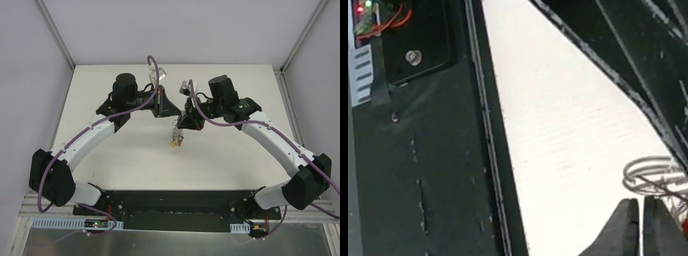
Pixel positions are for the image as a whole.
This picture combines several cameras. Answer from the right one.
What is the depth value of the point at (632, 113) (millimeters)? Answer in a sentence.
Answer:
The estimated depth of the point at (632, 113) from the camera is 402 millimeters.
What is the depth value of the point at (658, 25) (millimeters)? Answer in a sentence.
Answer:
The estimated depth of the point at (658, 25) from the camera is 97 millimeters.
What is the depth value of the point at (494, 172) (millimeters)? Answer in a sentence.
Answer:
The estimated depth of the point at (494, 172) from the camera is 454 millimeters.
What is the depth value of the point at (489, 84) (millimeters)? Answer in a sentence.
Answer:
The estimated depth of the point at (489, 84) from the camera is 476 millimeters.
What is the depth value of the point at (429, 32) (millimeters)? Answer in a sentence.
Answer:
The estimated depth of the point at (429, 32) from the camera is 514 millimeters.
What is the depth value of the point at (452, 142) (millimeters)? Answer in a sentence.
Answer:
The estimated depth of the point at (452, 142) from the camera is 480 millimeters.
